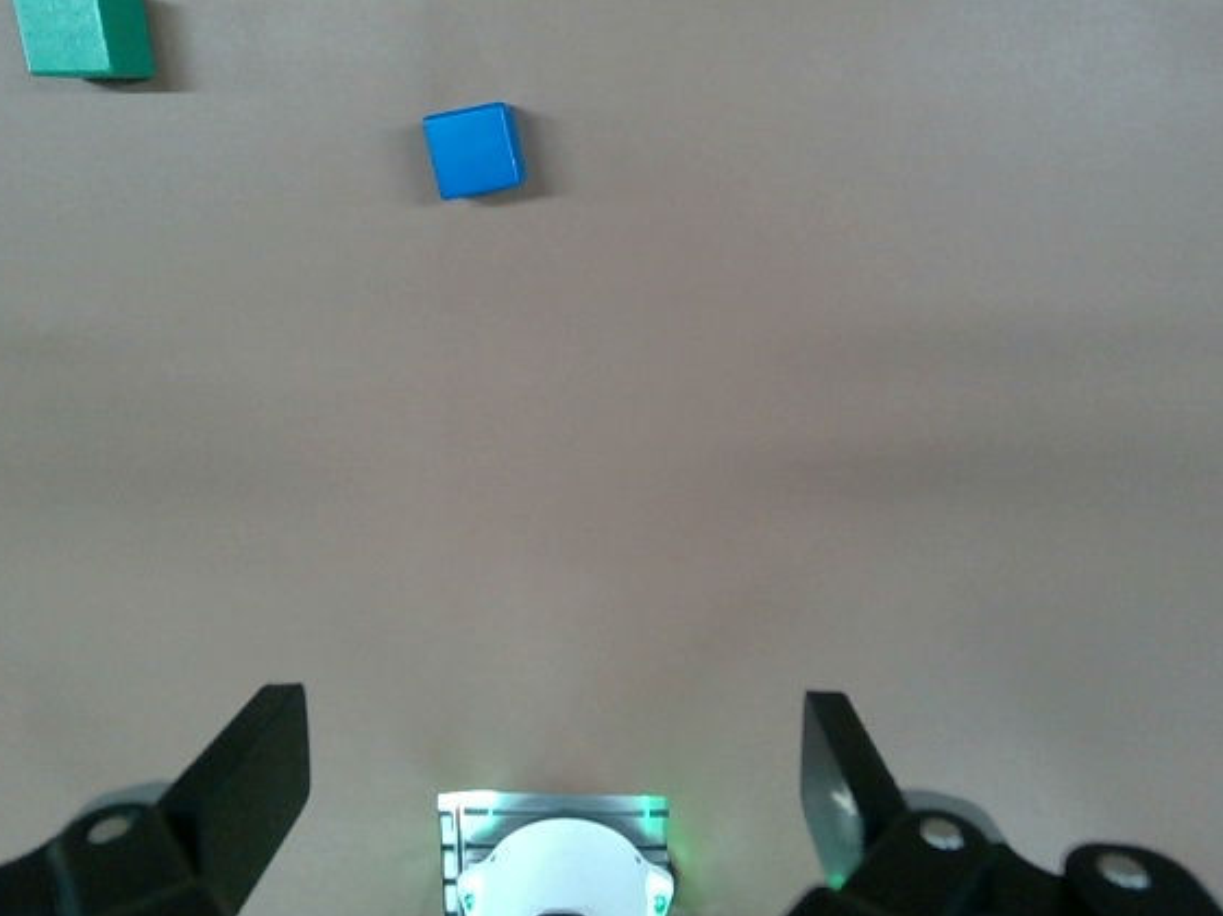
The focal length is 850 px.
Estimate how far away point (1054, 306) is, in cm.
58.4
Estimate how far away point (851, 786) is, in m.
0.118
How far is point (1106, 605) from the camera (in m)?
0.658
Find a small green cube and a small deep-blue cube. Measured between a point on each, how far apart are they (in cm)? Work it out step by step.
Small green cube: at (77, 29), depth ≈ 47.5 cm
Small deep-blue cube: at (474, 151), depth ≈ 50.4 cm
Difference across the image ≈ 23.0 cm
Depth difference = 50.4 − 47.5 = 2.9 cm
Total distance = √(difference across the image² + depth difference²) = √(23.0² + 2.9²) = 23.2 cm
